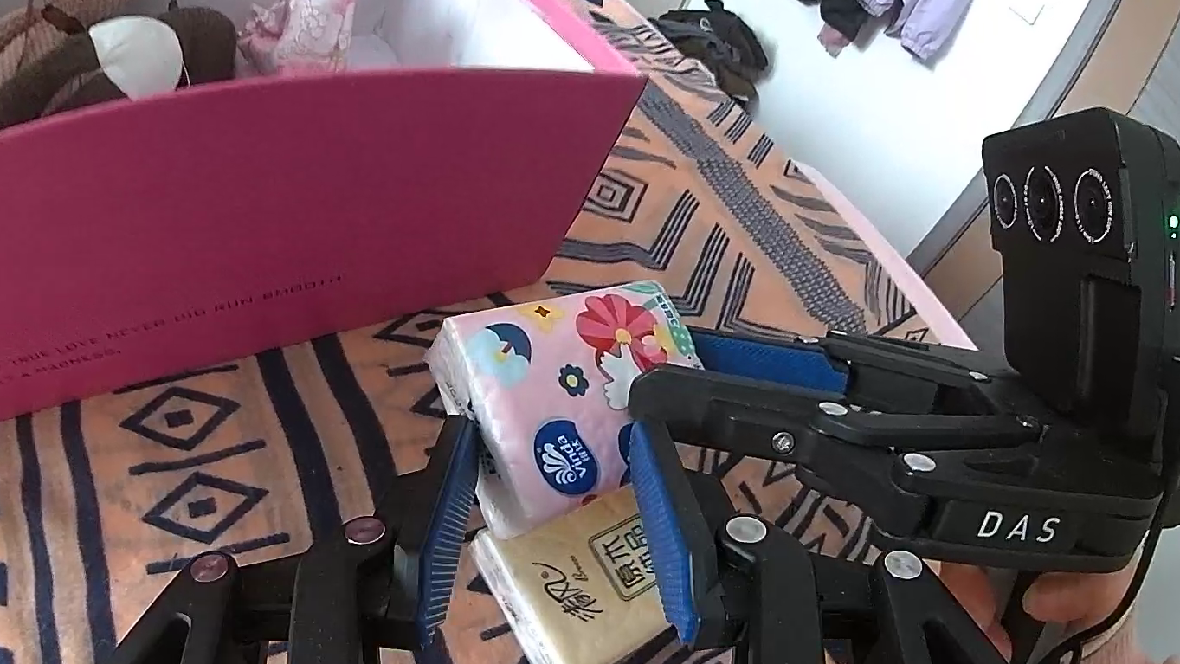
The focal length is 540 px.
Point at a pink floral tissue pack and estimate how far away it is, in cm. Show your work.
Position in the image: (545, 374)
Edges: (542, 302), (610, 490)
Span in pixels = √((610 − 542)² + (490 − 302)²) = 200 px
Actual span ≈ 4.9 cm
Depth = focal length × actual span / span in pixels = 540 × 4.9 / 200 = 13.2 cm
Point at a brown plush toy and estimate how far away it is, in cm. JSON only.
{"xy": [127, 61], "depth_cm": 14.5}
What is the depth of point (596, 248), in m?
0.270
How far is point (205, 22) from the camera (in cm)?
19.8
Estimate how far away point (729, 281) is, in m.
0.294
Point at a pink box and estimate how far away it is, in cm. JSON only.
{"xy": [473, 97], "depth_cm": 13.5}
